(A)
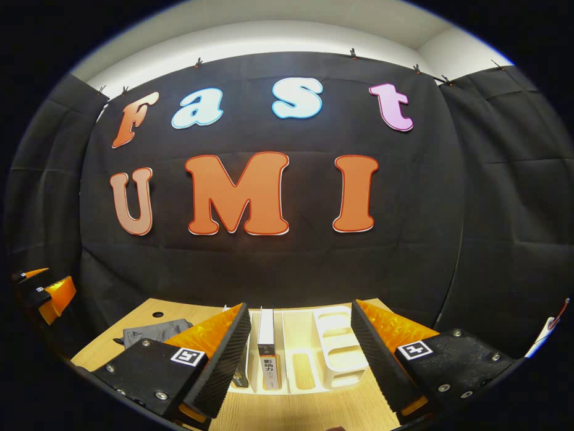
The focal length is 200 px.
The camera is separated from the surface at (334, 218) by 74.6 cm.
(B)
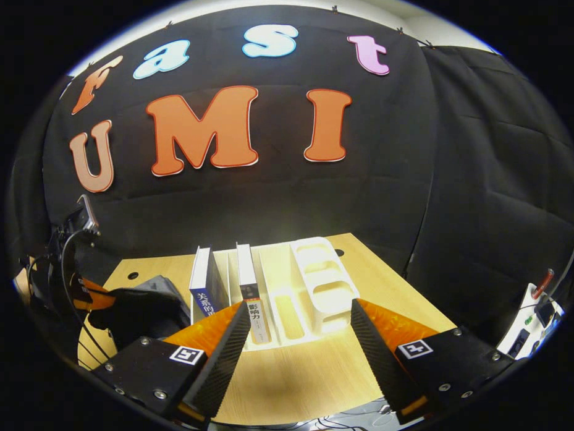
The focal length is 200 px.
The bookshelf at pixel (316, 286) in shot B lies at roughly 41.2 cm from the camera.
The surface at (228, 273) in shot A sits 76.9 cm from the camera.
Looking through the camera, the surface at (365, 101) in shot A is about 68.2 cm away.
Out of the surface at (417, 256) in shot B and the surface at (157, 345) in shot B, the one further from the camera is the surface at (417, 256) in shot B.
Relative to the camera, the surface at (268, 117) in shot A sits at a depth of 67.9 cm.
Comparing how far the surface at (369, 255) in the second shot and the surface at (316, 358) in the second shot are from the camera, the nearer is the surface at (316, 358) in the second shot.
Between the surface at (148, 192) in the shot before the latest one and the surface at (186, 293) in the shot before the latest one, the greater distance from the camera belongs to the surface at (186, 293) in the shot before the latest one.
